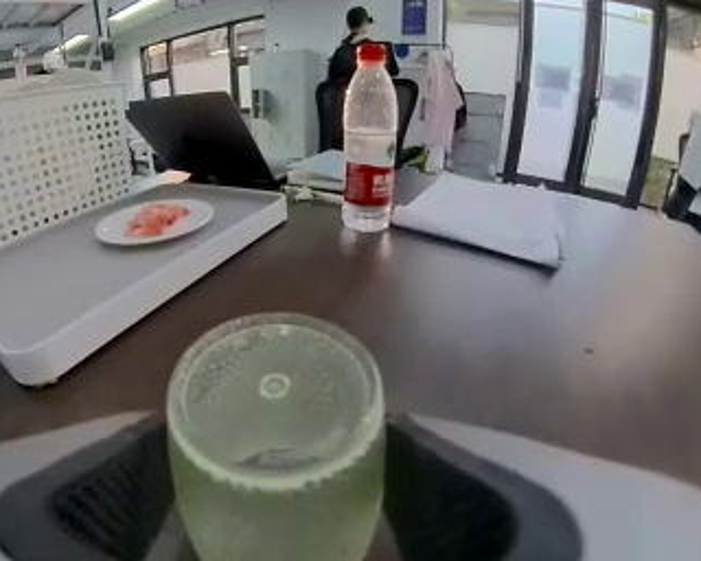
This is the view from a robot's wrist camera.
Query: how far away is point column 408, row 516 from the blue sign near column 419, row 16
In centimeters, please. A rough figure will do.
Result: My estimate is 420 cm.
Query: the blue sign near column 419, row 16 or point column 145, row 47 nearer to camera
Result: The nearer one is the blue sign near column 419, row 16.
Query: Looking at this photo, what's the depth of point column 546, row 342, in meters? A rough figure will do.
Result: 0.26 m from the camera.
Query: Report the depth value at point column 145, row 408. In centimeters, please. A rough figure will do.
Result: That's 17 cm.
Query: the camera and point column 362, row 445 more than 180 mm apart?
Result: No
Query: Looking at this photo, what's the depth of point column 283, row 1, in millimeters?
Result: Looks like 3301 mm.
